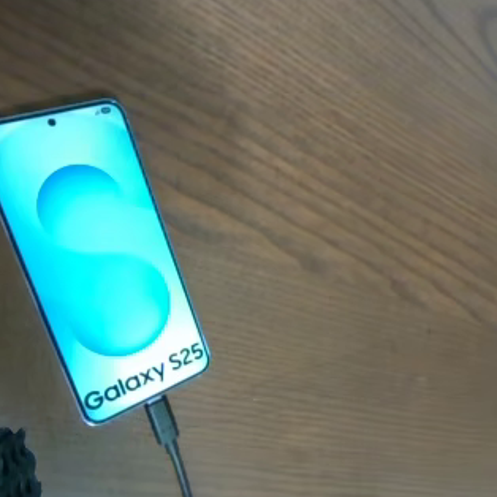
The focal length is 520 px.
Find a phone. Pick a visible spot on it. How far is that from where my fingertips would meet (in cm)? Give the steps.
Where the fingertips would meet: at (278, 460), depth ≈ 9.5 cm
Phone: at (59, 160), depth ≈ 23.6 cm
Forward = object depth - fingertip depth = 23.6 - 9.5 = 14.1 cm
Right of the fingertips ≈ -10.2 cm
Down from the fingertips ≈ -8.8 cm
Straight-line distance = sqrt(forward^2 + right^2 + down^2) = sqrt(14.1^2 + (-10.2)^2 + (-8.8)^2) = 19.5 cm
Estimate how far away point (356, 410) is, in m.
0.35
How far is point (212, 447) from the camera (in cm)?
28.7
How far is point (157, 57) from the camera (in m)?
0.27
